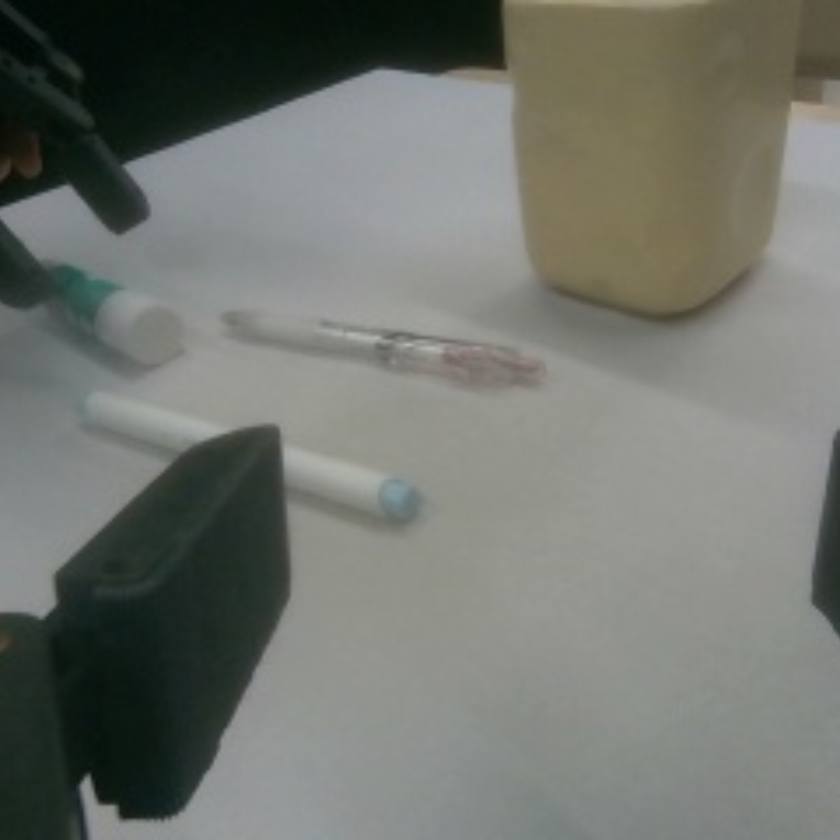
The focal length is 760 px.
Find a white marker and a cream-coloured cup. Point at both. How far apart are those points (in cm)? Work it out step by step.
White marker: at (327, 477), depth ≈ 23.1 cm
Cream-coloured cup: at (649, 78), depth ≈ 23.5 cm
Offset in the image plane ≈ 15.8 cm
Depth offset = 23.5 - 23.1 = 0.4 cm
Distance = sqrt(offset in the image plane^2 + depth offset^2) = sqrt(15.8^2 + 0.4^2) = 15.8 cm
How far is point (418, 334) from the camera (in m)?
0.308
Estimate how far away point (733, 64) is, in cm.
23.6
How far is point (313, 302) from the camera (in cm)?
33.8
